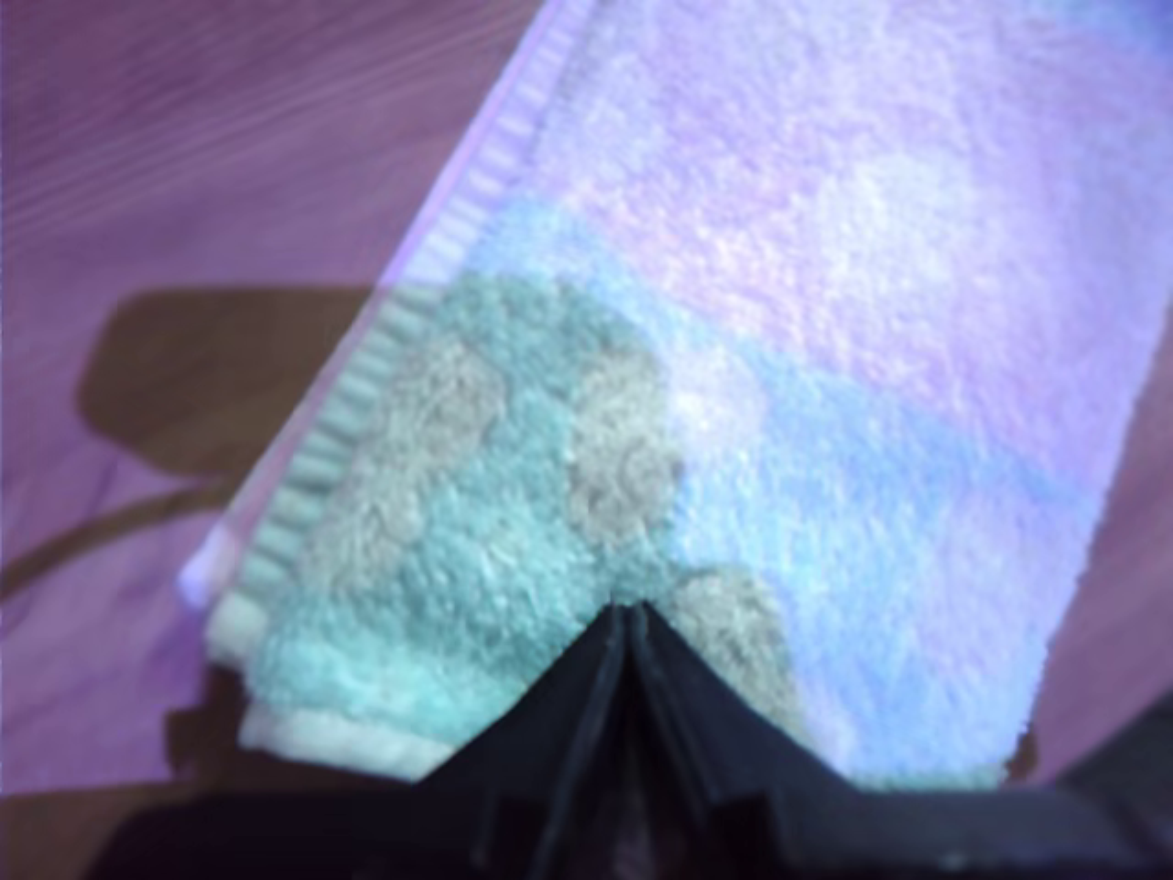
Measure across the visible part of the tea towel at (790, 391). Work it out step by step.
Real span: about 14.2 cm
Edges: (318, 382), (1135, 398)
Span in the image = sqrt((1135 - 318)^2 + (398 - 382)^2) = 817 px
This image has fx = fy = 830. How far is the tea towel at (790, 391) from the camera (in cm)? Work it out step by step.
Distance from the camera = focal length * real span / span in the image = 830 * 14.2 / 817 = 14.4 cm
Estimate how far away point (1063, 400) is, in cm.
14.3
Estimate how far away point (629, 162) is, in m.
0.14
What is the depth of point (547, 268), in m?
0.14
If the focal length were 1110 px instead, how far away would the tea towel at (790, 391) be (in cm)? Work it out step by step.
Distance from the camera = focal length * real span / span in the image = 1110 * 14.2 / 817 = 19.3 cm
